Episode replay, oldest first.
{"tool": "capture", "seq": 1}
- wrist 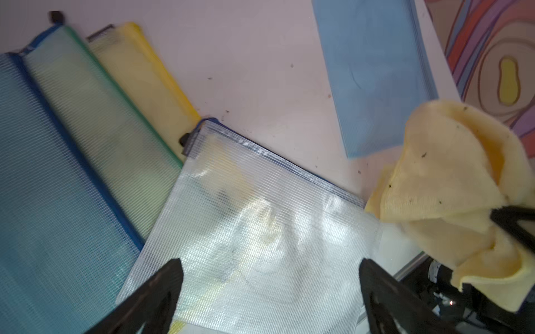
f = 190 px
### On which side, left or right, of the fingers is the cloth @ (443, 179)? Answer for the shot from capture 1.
right

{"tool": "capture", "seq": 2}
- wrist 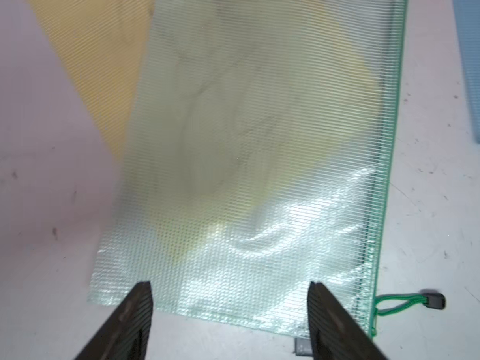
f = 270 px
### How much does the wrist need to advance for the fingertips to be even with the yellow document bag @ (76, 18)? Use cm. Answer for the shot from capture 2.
22.2

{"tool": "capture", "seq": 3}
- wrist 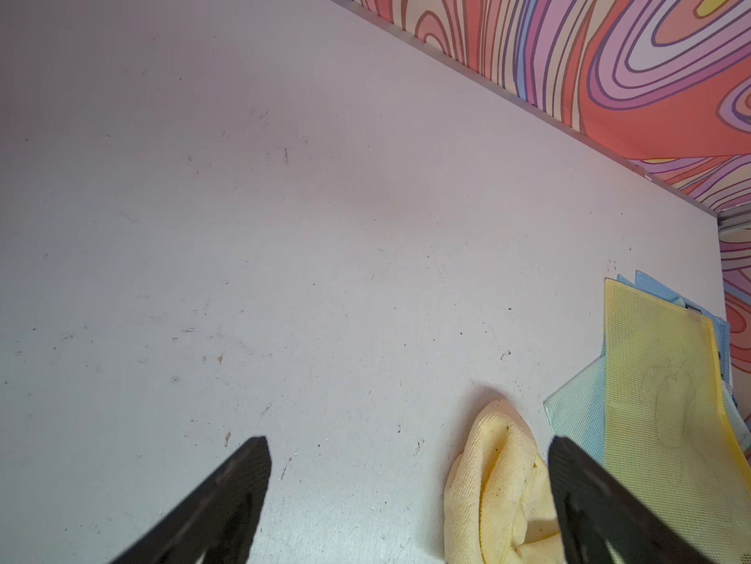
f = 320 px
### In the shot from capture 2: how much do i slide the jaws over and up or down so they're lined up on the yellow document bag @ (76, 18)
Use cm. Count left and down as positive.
[+14.6, -7.7]

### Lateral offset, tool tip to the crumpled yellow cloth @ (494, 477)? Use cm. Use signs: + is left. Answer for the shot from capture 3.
-8.9

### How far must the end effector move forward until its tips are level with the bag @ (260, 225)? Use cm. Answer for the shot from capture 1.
14.4

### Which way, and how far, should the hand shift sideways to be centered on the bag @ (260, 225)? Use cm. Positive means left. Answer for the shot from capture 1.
+0.9

